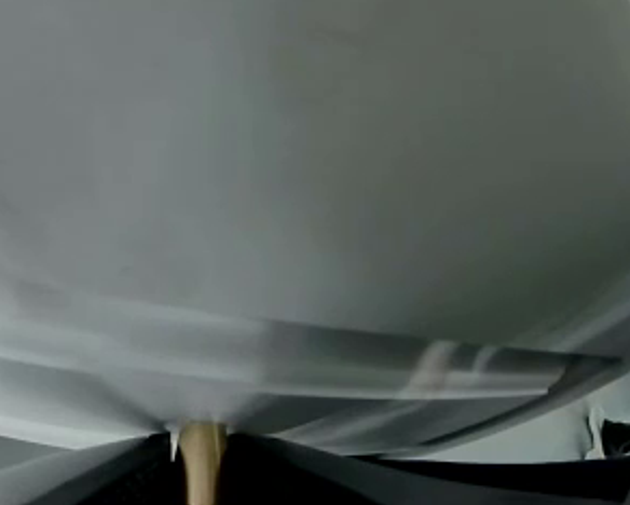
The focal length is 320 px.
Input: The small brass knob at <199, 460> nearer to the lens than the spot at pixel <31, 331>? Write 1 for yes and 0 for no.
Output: 0
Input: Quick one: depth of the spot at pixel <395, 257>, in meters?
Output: That's 0.068 m.
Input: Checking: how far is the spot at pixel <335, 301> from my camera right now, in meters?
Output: The spot at pixel <335, 301> sits about 0.069 m away.
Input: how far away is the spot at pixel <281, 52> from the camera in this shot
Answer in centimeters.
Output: The camera is 3.9 cm from the spot at pixel <281, 52>.
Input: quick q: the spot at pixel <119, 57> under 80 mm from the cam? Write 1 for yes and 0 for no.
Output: 1
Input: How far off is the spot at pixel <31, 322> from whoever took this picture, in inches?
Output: 1.9 in from the camera.
